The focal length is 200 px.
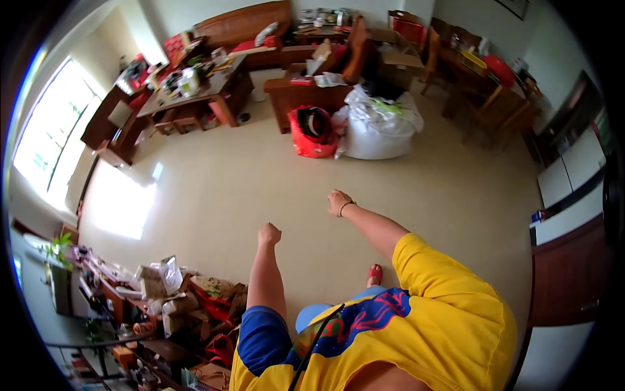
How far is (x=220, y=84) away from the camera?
1.85 m

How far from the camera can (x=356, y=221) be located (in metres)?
0.52

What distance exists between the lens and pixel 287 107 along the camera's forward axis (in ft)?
4.79

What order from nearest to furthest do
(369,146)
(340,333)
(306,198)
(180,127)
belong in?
(340,333) → (369,146) → (306,198) → (180,127)

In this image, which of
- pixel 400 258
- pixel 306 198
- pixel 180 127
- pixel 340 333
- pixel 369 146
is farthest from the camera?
pixel 180 127

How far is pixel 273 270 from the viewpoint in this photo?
43.0cm

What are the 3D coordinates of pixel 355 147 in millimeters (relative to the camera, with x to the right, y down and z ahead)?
(315, -388, 1467)

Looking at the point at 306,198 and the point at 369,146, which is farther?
the point at 306,198

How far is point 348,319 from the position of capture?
334 mm

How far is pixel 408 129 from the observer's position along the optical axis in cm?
121.8

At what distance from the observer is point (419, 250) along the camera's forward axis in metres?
0.32

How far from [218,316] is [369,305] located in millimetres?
1107

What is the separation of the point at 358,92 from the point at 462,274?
1.31 metres

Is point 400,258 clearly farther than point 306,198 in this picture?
No

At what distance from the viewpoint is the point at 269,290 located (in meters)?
0.36

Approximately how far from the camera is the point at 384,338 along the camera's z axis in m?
0.21

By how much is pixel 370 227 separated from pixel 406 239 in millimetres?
134

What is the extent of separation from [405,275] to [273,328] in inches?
9.39

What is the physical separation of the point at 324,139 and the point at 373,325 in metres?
1.35

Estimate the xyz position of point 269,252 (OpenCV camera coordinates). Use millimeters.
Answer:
(-116, 139, 498)

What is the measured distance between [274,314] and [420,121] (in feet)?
4.72

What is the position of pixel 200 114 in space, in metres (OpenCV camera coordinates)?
(-1.307, -0.962, 1.872)
